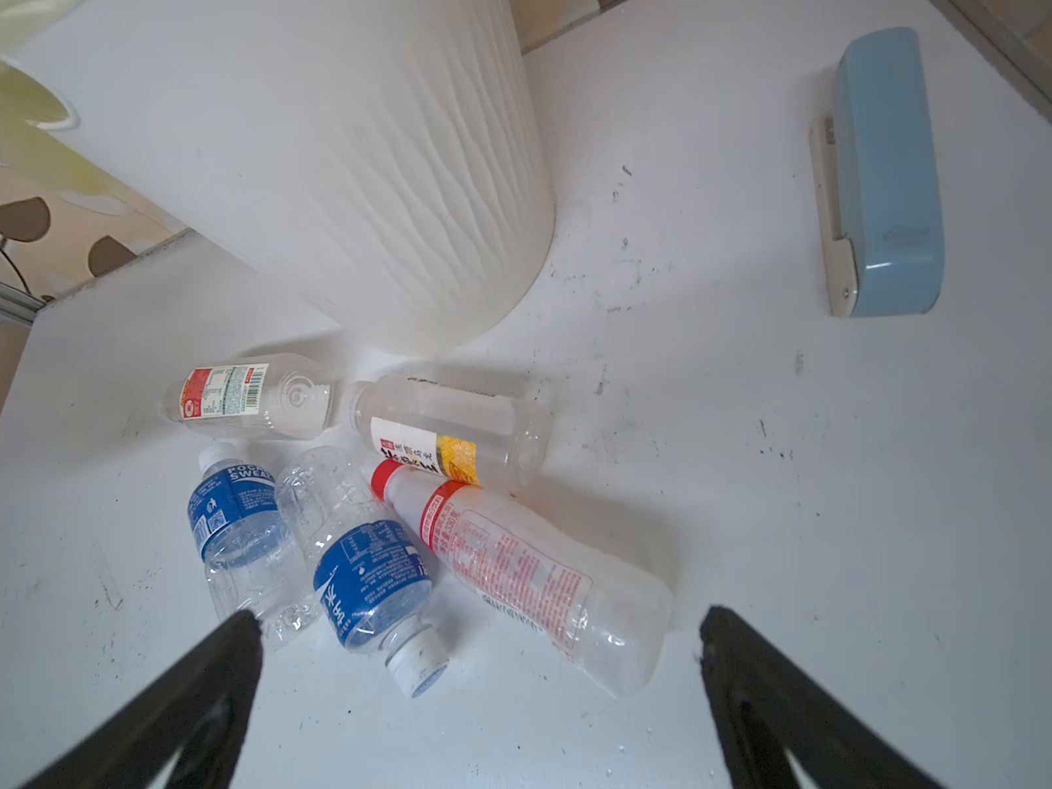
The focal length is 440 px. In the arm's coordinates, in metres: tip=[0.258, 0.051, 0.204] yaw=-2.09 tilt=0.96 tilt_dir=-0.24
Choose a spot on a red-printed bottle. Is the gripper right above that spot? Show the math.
Red-printed bottle: at (552, 582)
Spot straight below the gripper: (583, 618)
Offset right in the picture ≈ -0.014 m
Offset up in the picture ≈ 0.015 m
Picture right, in the arm's axes = (cos(yaw), sin(yaw)) = (cos(-2.09), sin(-2.09)) = (-0.496, -0.868)
Picture up, in the arm's axes = (-sin(yaw), cos(yaw)) = (0.868, -0.496)
Move = offset right × picture right + offset up × picture up = -0.014 × (-0.496, -0.868) + 0.015 × (0.868, -0.496) = (0.020, 0.005) m
Target = tip + move = (0.258, 0.051) + (0.020, 0.005) = (0.278, 0.056) m
Distance to move = √(0.020² + 0.005²) = 0.021 m
Lined up (within 0.02 m)? 0.021 ≥ 0.02, so no
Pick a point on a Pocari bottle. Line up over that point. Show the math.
Pocari bottle: at (245, 540)
Spot straight below the gripper: (583, 618)
Offset right in the picture ≈ -0.236 m
Offset up in the picture ≈ 0.046 m
Picture right, in the arm's axes = (cos(yaw), sin(yaw)) = (cos(-2.09), sin(-2.09)) = (-0.496, -0.868)
Picture up, in the arm's axes = (-sin(yaw), cos(yaw)) = (0.868, -0.496)
Move = offset right × picture right + offset up × picture up = -0.236 × (-0.496, -0.868) + 0.046 × (0.868, -0.496) = (0.157, 0.182) m
Target = tip + move = (0.258, 0.051) + (0.157, 0.182) = (0.415, 0.233) m
Distance to move = √(0.157² + 0.182²) = 0.240 m
Lined up already (within 0.02 m)? 0.240 ≥ 0.02, so no
